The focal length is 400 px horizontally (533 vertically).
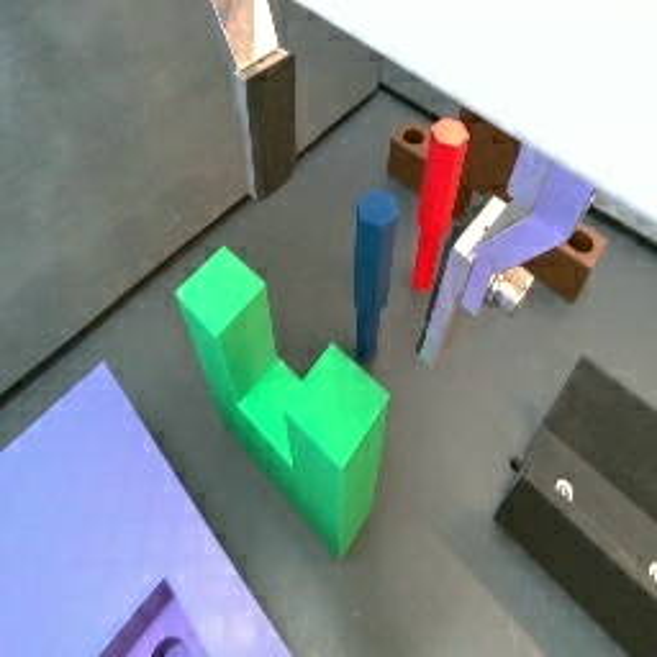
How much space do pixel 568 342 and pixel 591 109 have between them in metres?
0.266

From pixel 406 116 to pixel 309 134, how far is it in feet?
0.361

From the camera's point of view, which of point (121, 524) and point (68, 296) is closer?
point (121, 524)

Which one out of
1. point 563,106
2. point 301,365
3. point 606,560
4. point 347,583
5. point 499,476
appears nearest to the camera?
point 563,106

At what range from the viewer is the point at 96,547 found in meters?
0.179

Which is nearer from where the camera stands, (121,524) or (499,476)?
(121,524)

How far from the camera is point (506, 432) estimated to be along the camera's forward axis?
0.844 feet

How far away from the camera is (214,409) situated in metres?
0.271

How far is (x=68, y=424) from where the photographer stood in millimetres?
207

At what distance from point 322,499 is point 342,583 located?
0.059 m

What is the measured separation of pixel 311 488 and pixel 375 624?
72mm

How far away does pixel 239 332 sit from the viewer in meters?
0.186

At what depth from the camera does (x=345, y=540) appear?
8.28 inches

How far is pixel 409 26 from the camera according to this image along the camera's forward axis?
0.075 metres

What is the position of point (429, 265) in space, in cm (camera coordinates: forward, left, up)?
(29.9, -8.1, 3.7)

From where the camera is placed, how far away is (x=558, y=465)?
239 millimetres

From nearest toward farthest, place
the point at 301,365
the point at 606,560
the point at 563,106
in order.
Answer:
the point at 563,106 → the point at 606,560 → the point at 301,365

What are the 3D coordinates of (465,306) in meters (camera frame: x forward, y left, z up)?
(0.115, -0.042, 0.005)

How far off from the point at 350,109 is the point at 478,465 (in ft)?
0.992

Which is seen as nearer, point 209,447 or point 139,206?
point 209,447

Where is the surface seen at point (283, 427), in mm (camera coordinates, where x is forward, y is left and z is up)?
(203, 19, -36)

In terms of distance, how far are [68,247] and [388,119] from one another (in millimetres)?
314

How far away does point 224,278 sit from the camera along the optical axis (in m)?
0.189
